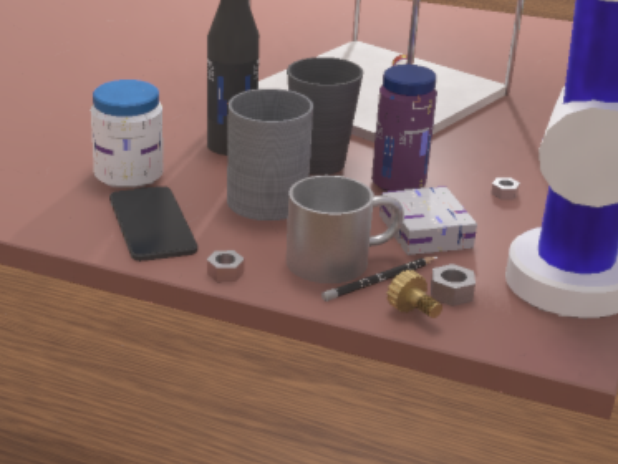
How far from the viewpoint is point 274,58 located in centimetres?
164.7

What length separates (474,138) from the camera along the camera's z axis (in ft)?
4.72

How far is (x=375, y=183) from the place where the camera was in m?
1.31

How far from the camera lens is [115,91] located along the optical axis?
1.26m

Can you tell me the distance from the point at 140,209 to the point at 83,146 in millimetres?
192

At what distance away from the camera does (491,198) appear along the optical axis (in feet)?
4.28

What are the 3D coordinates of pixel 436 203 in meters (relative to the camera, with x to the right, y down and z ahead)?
(0.131, -0.030, 1.225)

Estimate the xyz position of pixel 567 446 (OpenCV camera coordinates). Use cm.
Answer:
(44.9, 37.8, 207.1)

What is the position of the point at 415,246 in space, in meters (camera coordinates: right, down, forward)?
(0.106, 0.015, 1.183)

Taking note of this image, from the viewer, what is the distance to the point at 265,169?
1206 millimetres

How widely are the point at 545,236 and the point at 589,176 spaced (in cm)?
9.1

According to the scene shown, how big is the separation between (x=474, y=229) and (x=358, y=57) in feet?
1.66

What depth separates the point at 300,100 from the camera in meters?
1.25

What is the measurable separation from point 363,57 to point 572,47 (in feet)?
2.04

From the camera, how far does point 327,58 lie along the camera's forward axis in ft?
4.39

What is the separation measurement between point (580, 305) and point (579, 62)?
0.732ft

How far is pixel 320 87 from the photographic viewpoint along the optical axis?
1269mm
